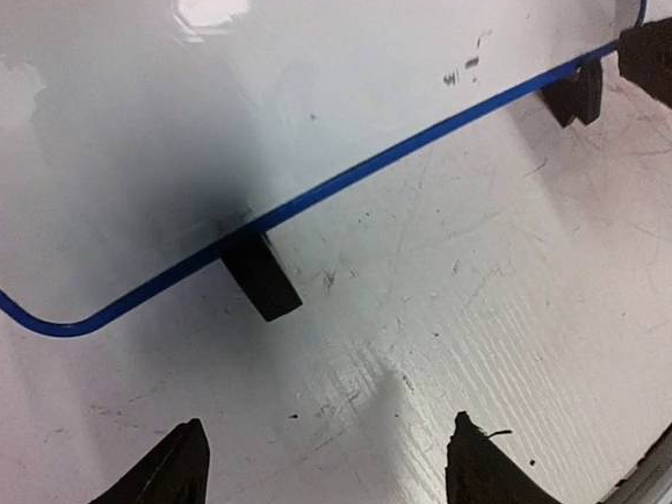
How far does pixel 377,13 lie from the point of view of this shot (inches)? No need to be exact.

Around 3 inches

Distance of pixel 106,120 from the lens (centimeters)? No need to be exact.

Around 7 centimeters

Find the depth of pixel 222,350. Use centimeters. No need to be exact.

Around 13 centimeters

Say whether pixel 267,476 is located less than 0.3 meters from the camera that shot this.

Yes

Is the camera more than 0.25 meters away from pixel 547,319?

No

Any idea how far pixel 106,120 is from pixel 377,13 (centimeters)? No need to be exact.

Around 7 centimeters

